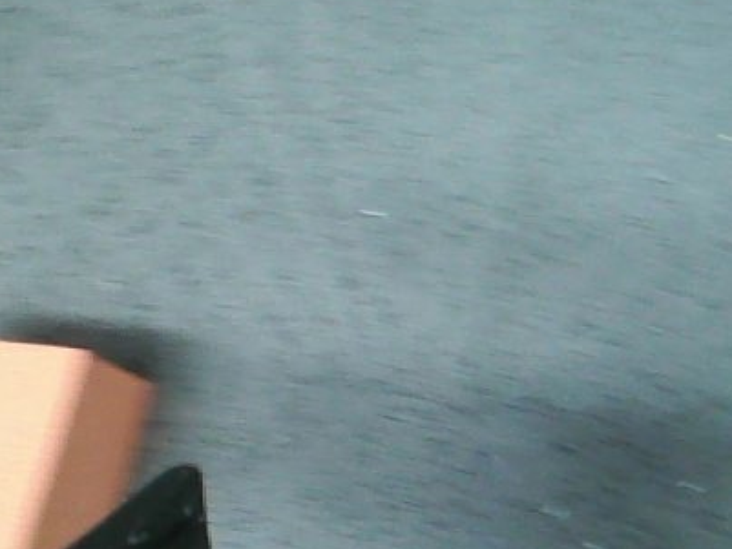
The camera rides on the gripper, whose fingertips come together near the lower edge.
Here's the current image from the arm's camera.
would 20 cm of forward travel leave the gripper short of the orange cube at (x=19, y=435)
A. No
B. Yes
A.
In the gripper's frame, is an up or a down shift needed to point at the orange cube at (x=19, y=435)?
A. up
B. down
B.
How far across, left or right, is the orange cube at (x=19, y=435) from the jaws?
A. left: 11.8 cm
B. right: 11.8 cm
A.
